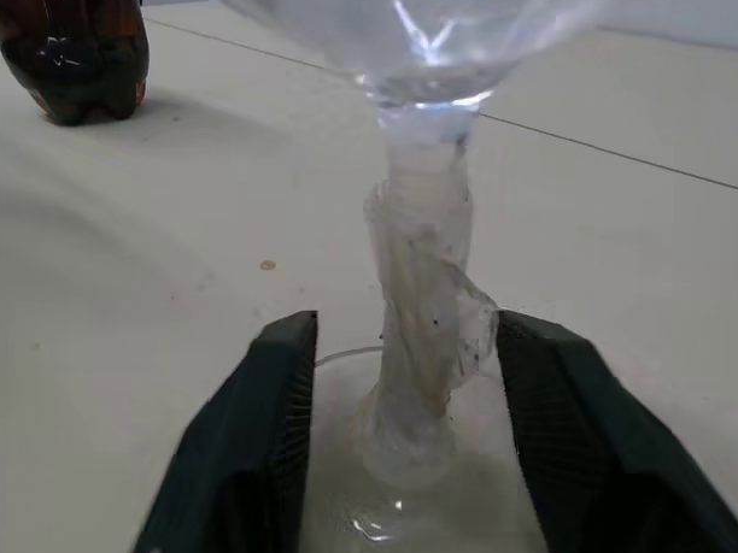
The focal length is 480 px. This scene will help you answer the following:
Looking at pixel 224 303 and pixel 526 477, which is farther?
pixel 224 303

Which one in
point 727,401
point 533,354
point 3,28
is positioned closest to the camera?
point 533,354

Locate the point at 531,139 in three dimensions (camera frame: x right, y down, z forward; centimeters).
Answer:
(8.3, -7.1, 24.6)

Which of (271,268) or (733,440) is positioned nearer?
(733,440)

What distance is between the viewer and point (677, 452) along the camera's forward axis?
6.3cm

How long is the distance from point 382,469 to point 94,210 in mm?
153

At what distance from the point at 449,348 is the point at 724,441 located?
0.069 meters

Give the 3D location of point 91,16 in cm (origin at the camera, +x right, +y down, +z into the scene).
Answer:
(-13.4, -12.6, 22.4)

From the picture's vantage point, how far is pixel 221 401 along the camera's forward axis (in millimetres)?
67

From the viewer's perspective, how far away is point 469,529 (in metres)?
0.084

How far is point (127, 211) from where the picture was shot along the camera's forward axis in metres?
0.180

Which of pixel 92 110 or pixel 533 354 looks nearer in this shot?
pixel 533 354

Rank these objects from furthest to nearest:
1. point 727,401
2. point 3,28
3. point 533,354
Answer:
point 3,28 → point 727,401 → point 533,354

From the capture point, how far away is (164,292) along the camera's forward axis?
0.469ft

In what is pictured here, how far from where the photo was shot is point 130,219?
175 millimetres

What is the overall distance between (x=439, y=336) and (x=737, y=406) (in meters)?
0.080

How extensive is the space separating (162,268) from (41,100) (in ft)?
0.521

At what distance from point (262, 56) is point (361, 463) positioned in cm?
35.4

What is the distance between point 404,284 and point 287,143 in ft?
0.560

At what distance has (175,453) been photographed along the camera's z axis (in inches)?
2.46

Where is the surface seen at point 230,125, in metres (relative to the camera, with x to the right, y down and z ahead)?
(-0.075, -0.082, 0.256)

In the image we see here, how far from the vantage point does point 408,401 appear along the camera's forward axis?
93mm

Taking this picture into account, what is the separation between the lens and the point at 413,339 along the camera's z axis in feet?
0.293
